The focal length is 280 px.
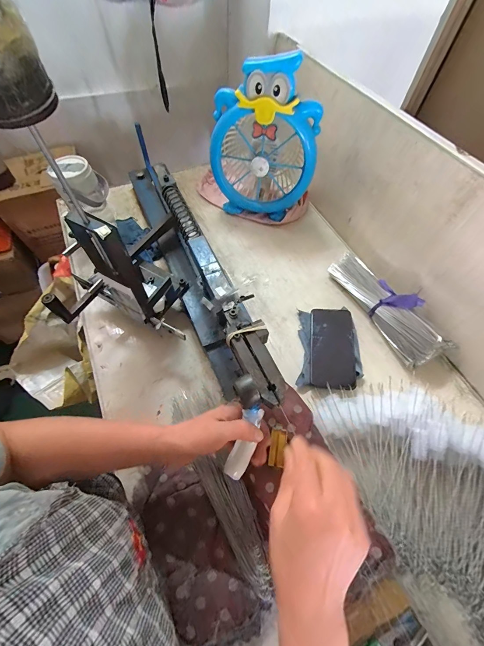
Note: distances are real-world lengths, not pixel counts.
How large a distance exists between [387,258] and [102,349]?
0.61 metres

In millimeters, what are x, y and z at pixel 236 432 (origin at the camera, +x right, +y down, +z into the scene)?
(-6, 127, 329)

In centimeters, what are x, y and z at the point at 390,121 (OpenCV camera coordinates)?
(25.8, -35.1, 49.5)

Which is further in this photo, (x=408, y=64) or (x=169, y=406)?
(x=408, y=64)

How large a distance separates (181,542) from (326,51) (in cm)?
113.4

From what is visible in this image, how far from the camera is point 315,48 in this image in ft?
2.45

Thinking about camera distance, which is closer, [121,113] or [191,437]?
[191,437]

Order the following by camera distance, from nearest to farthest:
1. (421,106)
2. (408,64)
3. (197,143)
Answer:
(408,64), (197,143), (421,106)

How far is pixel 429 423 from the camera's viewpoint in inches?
16.32

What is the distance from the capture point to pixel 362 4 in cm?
71.0

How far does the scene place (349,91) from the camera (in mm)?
539

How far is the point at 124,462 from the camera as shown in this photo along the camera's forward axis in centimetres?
32.8

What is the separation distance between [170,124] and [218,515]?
1175 millimetres

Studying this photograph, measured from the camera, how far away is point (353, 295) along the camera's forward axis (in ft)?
1.96

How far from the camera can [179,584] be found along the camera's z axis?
1.186 ft

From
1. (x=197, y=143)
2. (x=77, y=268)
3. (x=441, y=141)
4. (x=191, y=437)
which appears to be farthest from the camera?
(x=197, y=143)

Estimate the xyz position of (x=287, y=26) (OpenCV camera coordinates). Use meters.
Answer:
(0.107, -0.700, 0.674)

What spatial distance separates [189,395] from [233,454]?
168 mm

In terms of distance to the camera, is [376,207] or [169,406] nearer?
[169,406]

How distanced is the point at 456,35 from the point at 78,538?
6.017 feet

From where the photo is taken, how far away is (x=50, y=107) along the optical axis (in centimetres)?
21.2

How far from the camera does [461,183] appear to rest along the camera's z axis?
0.42 m

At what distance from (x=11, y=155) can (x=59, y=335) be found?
0.74 meters
